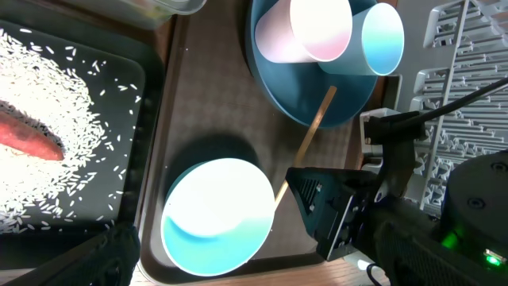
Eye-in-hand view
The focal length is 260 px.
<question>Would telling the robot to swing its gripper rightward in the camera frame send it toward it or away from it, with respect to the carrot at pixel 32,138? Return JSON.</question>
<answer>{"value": "away from it"}</answer>
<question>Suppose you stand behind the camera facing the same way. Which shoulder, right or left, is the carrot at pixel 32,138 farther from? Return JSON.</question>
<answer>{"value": "right"}</answer>
